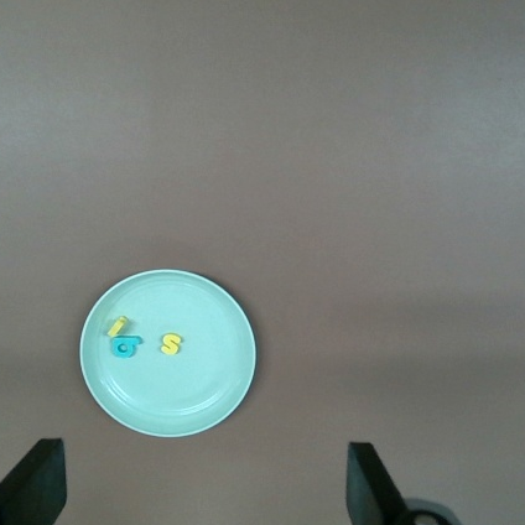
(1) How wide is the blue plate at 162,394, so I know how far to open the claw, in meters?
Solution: 0.198
